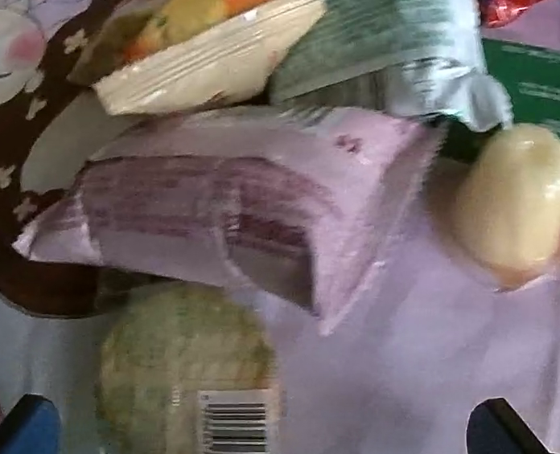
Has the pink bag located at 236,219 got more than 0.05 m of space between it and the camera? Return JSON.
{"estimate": true}
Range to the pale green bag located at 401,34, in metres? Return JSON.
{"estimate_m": 0.124}
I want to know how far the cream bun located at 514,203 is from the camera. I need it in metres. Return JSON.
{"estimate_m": 0.122}
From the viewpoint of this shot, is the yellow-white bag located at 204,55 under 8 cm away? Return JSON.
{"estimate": false}
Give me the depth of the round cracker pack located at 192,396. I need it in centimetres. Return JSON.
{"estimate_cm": 11.7}
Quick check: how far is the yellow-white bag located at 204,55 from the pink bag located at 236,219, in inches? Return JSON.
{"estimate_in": 2.0}
